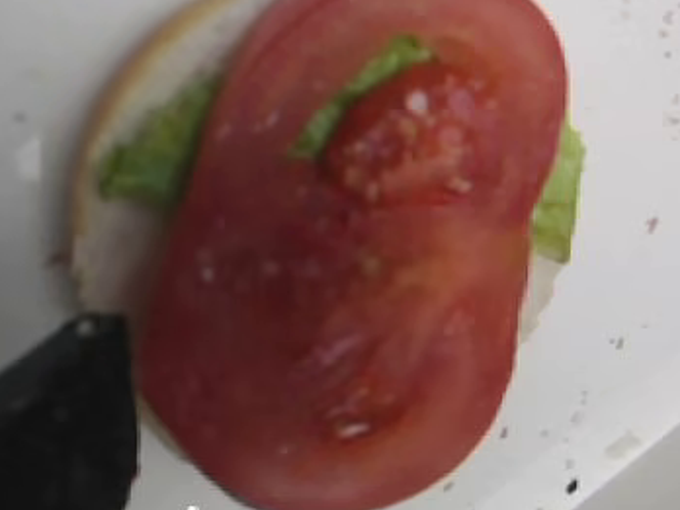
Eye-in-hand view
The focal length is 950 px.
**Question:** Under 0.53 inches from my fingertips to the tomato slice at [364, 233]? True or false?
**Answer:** False

